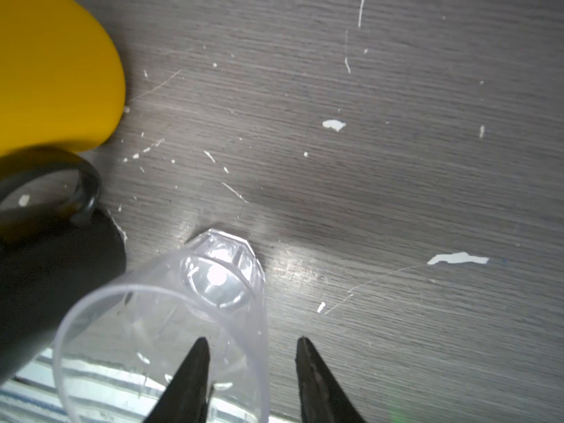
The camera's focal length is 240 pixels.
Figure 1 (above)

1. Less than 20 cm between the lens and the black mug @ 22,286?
Yep.
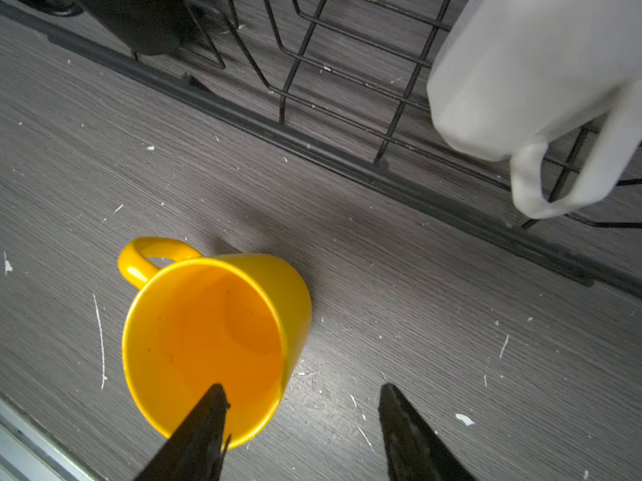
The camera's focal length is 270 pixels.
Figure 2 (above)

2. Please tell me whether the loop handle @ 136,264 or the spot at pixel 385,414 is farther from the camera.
That's the loop handle @ 136,264.
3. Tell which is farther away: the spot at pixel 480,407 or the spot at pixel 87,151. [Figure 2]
The spot at pixel 87,151, I'd say.
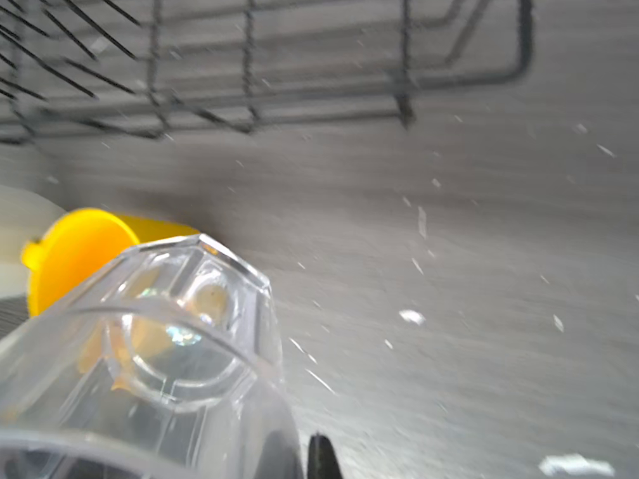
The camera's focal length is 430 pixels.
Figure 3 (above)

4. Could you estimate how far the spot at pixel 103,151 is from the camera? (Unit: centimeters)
It's roughly 34.6 cm from the lens.
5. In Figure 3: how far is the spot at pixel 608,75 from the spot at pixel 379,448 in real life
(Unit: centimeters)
Close to 25.4 cm.
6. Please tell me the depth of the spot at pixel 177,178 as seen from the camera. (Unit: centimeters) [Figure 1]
It's about 15.4 cm away.
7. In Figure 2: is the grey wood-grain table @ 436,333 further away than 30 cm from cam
Nope.
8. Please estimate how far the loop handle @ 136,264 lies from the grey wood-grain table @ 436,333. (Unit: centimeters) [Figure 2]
About 20.2 cm apart.
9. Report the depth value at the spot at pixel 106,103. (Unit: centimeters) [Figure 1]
I'd estimate 12.1 cm.
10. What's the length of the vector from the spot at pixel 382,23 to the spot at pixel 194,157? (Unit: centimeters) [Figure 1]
Close to 12.9 cm.
